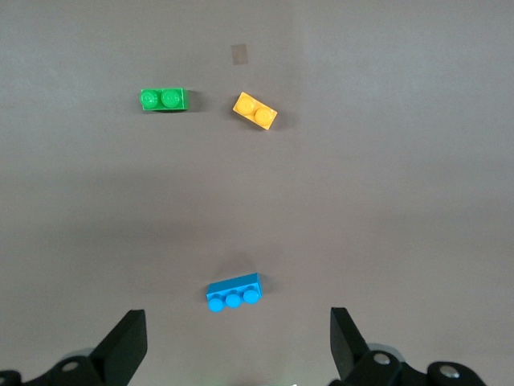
If the green brick at (154, 100) is towed to the left on screen, is it being pulled toward the block at (254, 110)? No
If a tool sits on the left side of the green brick at (154, 100) in the camera's view and pushes it sideways, will the green brick at (154, 100) move away from the gripper? No
